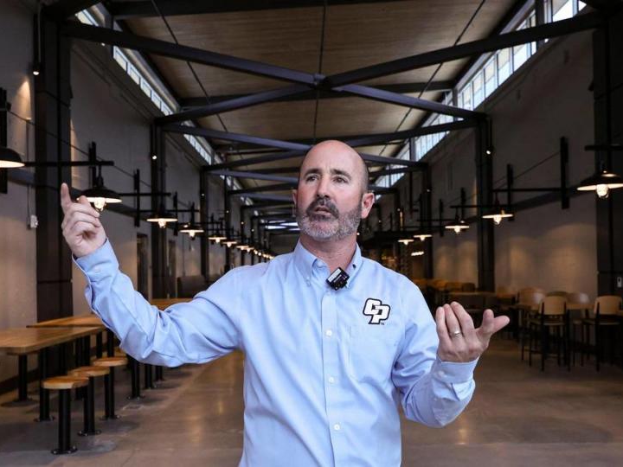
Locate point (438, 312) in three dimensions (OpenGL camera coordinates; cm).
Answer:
(24, -15, -117)

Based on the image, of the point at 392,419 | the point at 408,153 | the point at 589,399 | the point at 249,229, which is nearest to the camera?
the point at 392,419

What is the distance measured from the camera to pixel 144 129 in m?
15.0

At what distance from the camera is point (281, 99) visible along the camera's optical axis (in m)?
14.3

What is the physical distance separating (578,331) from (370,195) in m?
10.7

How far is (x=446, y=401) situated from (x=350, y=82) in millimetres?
11269

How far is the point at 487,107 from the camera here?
15.7m

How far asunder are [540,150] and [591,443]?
27.4 ft

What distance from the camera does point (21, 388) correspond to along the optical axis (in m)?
7.31

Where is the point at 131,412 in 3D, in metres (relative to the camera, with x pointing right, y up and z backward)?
(-1.89, -1.88, -6.62)

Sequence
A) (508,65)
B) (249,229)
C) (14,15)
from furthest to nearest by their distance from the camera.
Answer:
(249,229) → (508,65) → (14,15)

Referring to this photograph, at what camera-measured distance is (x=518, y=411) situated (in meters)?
6.20

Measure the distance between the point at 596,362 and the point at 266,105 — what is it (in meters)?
12.0

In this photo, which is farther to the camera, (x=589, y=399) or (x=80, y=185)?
(x=80, y=185)

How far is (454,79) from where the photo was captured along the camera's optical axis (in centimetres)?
1785

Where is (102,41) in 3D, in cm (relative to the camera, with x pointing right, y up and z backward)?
(-320, 295, -967)

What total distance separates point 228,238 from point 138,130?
754 centimetres

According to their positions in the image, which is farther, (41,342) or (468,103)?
(468,103)

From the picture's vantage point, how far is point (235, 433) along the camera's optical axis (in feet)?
18.5

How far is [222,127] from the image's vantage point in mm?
21321

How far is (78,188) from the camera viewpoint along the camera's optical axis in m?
10.3

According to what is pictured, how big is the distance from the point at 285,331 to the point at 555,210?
446 inches

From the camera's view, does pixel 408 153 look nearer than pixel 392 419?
No
